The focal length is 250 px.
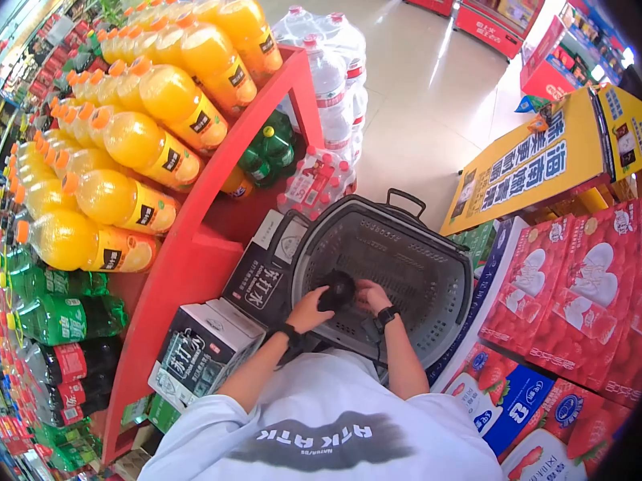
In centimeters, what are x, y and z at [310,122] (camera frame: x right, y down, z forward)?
(-2.7, -35.9, 68.8)

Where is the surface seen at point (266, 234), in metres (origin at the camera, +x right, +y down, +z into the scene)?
(-0.171, -0.018, 0.761)

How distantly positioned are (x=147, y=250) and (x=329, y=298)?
1.633ft

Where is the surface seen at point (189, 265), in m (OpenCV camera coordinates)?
(-0.299, 0.059, 0.503)

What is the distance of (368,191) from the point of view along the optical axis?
1310 mm

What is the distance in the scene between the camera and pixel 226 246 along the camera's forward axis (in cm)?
64.2

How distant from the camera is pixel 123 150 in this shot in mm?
266

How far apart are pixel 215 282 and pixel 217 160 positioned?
0.383m

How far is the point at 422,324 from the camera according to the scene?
0.765 meters

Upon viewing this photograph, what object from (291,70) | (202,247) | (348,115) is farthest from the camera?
(348,115)

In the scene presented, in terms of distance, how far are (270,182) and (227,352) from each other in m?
0.605

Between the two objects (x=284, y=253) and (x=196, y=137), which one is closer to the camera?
(x=196, y=137)

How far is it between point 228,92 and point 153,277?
385 mm

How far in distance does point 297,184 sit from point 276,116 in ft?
0.777

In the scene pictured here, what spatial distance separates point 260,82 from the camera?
44.1 centimetres

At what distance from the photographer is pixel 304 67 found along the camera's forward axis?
483 mm

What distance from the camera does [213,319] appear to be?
0.589 metres

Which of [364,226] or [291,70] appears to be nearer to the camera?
[291,70]

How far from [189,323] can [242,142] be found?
17.70 inches

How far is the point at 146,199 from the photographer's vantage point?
328 millimetres

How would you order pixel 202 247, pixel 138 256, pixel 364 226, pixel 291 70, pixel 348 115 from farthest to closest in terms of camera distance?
pixel 348 115 > pixel 364 226 > pixel 202 247 > pixel 291 70 > pixel 138 256

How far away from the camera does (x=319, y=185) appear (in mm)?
723

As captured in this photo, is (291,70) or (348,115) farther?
(348,115)
